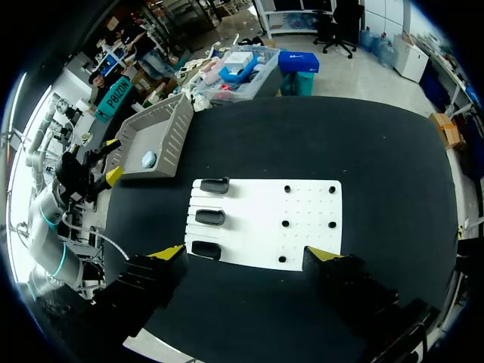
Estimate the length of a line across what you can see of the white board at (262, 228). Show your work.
Physical size ≈ 15.8 cm
Edge pixels: (262, 267), (264, 179)
Apparent size = √((264 - 262)² + (267 - 179)²) = 88 px
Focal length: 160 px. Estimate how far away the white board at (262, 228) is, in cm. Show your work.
Depth = focal length · physical size / apparent size = 160 · 15.8 / 88 = 28.7 cm
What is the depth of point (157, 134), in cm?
46.0
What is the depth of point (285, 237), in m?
0.254
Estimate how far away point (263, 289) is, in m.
0.245
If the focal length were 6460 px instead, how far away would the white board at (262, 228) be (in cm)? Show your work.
Depth = focal length · physical size / apparent size = 6460 · 15.8 / 88 = 1159.9 cm
